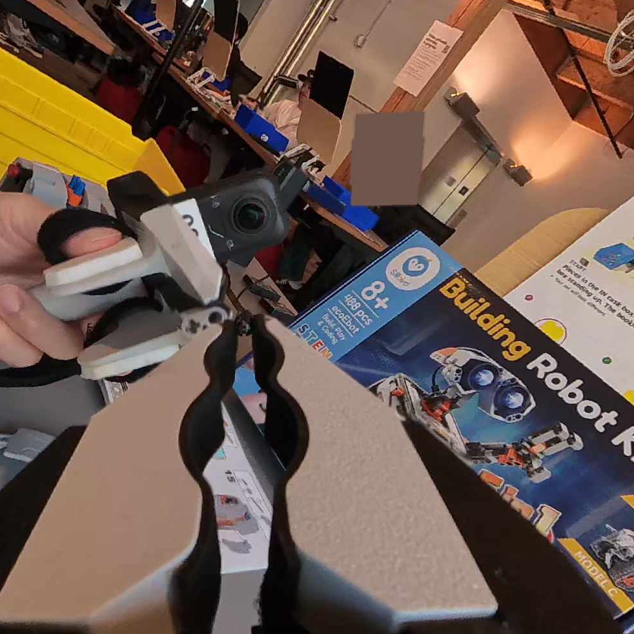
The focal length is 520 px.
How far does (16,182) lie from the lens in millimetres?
338

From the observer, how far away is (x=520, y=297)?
20.46 inches

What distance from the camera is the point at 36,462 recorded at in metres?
0.080

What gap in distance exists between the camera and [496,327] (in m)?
0.426

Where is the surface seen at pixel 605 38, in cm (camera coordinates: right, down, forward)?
(225.6, -218.2, 478.9)

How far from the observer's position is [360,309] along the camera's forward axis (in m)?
0.472

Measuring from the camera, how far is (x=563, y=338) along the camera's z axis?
0.487 metres

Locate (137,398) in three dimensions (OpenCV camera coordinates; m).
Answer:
(-0.036, 0.017, 0.097)

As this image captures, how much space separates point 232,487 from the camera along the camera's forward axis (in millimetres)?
384

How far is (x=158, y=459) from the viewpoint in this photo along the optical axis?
0.271ft

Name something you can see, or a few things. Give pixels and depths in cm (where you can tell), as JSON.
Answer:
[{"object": "tiny black pin", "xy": [242, 319]}, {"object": "blue robot kit box", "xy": [524, 425], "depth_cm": 38.0}]
